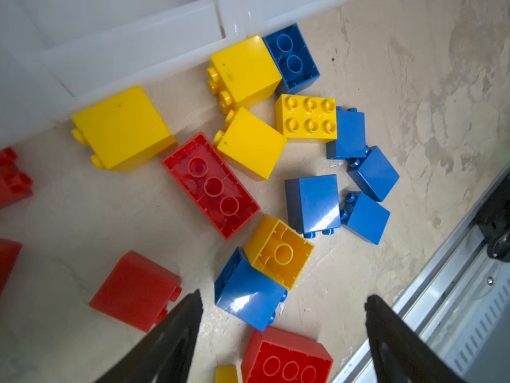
Could you tell me how far to the left or right the yellow brick located at (121, 126) is from the fingers? Round it.
Answer:
Left by 9 cm.
Given the wrist camera frame, should the end effector be moved up or down to point directly at the yellow brick located at (121, 126)?
Answer:
Up.
Where do I need to move, side to side and up and down, to be pointing at the blue brick located at (313, 200)? Round it.
Answer:
Right by 2 cm and up by 1 cm.
How far ahead of your fingertips is the yellow brick located at (121, 126), counting only the way the gripper faces? Round it.
Answer:
~6 cm.
how far do the fingers have to go forward to get to the blue brick located at (313, 200)
Round it.
Answer:
~7 cm.
